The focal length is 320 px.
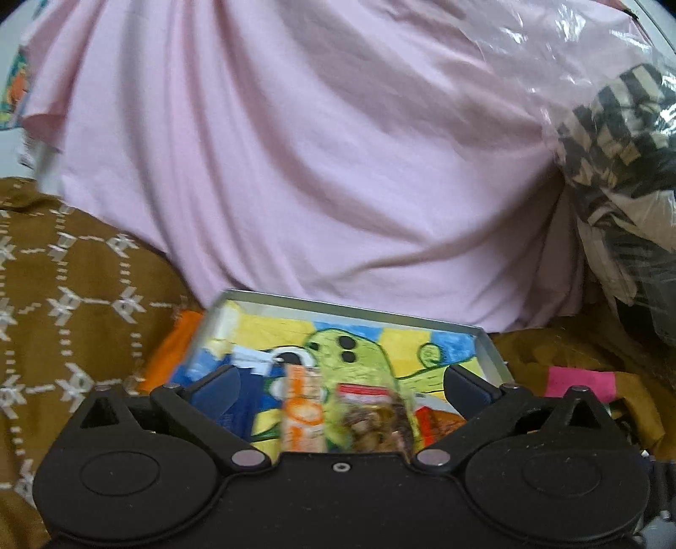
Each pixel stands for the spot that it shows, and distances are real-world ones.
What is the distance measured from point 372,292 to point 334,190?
0.455 ft

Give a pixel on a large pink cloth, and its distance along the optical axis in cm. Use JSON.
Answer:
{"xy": [295, 168], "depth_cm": 36.1}

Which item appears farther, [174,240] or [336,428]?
[174,240]

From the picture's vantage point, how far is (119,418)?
0.07 meters

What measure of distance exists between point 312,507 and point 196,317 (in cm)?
34.5

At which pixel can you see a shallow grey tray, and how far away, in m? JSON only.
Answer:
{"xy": [490, 350], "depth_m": 0.386}

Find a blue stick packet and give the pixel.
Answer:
[245, 405]

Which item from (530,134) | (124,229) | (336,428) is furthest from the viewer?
(530,134)

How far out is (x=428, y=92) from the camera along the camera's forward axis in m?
0.35

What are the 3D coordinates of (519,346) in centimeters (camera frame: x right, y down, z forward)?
(24.5, 7.5, 38.2)

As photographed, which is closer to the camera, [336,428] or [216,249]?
[336,428]

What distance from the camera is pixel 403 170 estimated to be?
1.262ft

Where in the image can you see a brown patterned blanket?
(63, 295)

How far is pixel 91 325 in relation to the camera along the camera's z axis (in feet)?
0.69

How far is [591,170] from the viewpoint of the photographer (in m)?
0.26

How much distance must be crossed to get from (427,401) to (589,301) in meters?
0.41

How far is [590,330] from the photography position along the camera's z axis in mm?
417

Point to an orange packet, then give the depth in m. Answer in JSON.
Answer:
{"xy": [302, 415], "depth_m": 0.251}

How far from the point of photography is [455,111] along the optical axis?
0.37m

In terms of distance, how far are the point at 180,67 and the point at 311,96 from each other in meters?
0.18

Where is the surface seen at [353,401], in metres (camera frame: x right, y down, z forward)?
(0.011, 0.104, 0.288)

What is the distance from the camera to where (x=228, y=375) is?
0.12m

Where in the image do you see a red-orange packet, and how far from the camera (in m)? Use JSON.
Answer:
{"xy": [435, 425], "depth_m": 0.272}
